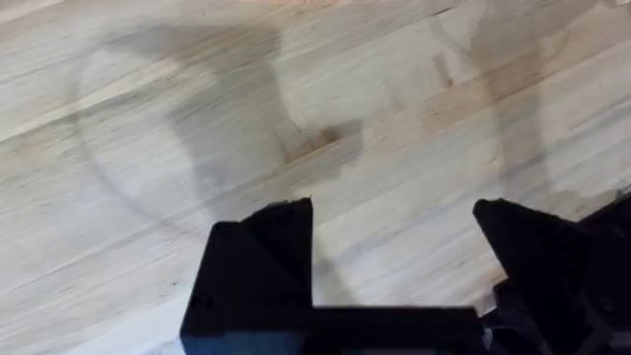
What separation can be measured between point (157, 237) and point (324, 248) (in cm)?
20.2

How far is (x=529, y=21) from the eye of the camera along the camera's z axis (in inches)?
18.40

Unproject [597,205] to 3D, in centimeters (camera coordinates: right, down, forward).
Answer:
(45.8, 3.9, 57.5)

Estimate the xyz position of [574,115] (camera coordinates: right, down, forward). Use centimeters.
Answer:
(38.1, -9.5, 52.1)

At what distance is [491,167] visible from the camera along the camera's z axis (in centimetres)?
50.4

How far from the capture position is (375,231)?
0.479 metres

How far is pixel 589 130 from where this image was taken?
21.06 inches

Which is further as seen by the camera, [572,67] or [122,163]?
[572,67]

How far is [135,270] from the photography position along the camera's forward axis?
40.7 centimetres

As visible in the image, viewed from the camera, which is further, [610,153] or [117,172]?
[610,153]

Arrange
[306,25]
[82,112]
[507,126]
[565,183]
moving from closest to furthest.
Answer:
1. [82,112]
2. [306,25]
3. [507,126]
4. [565,183]

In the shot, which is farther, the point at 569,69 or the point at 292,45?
the point at 569,69

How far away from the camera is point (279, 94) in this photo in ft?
1.331

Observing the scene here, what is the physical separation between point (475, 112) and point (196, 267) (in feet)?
1.335

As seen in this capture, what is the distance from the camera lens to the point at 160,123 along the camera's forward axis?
0.380 m

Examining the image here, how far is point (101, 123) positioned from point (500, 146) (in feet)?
1.626

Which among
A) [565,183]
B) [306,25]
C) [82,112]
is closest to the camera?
[82,112]

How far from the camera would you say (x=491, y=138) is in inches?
19.40

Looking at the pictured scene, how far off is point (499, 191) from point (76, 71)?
1.775 ft

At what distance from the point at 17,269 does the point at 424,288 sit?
0.498 metres

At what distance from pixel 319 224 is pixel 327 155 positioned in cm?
8.8

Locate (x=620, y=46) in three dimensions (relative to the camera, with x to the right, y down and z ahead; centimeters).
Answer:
(44.2, -19.3, 51.5)

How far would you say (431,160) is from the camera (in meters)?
0.470
